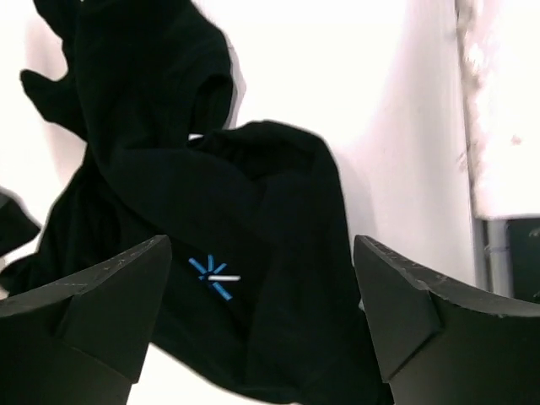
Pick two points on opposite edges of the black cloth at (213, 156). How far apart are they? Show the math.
Real span ≈ 30.1 cm
Endpoints: (194, 370), (224, 39)
Span in pixels = √((224 − 194)² + (370 − 39)²) = 332 px
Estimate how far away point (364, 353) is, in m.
0.250
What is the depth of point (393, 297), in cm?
9.9
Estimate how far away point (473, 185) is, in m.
0.220
